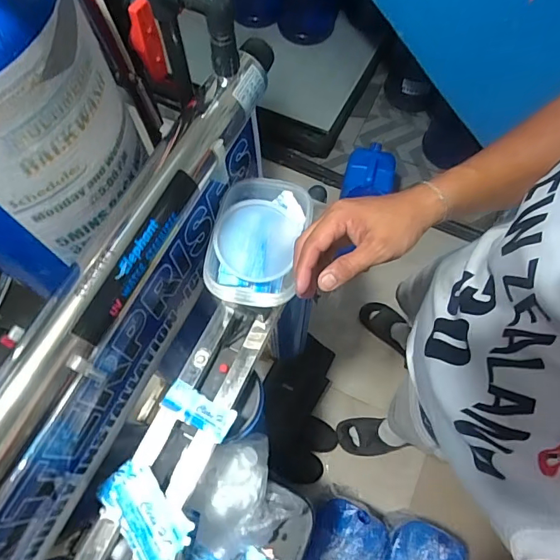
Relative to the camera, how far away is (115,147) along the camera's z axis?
485 mm

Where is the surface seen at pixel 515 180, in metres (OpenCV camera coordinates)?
(0.236, -0.100, 0.446)

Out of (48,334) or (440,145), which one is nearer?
(48,334)

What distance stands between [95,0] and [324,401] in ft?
4.326

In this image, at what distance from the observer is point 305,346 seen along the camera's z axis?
1557 mm

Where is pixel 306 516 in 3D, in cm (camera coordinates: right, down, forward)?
(4.3, 38.7, 73.6)

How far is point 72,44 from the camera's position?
38.8 centimetres

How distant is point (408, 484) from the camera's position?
1424 mm

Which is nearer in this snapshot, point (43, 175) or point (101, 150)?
point (43, 175)

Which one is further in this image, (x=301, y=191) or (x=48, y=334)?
(x=301, y=191)

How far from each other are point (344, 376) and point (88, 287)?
128.0cm

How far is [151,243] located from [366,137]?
1.754m

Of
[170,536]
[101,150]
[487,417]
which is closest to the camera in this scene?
[487,417]

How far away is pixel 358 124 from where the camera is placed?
1.966 meters

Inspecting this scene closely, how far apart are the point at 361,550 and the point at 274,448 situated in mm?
481

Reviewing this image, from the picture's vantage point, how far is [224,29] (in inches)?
17.35

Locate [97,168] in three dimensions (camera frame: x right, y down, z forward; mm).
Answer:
(-191, -116, 468)

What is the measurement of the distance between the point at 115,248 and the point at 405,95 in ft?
6.116

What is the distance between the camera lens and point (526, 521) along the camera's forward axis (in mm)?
241

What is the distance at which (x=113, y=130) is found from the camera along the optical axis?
0.478m

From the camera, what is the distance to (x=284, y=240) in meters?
0.577

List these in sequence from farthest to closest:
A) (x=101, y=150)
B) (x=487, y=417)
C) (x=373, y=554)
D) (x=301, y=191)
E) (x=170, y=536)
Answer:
(x=373, y=554)
(x=301, y=191)
(x=170, y=536)
(x=101, y=150)
(x=487, y=417)

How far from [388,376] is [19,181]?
4.576 feet
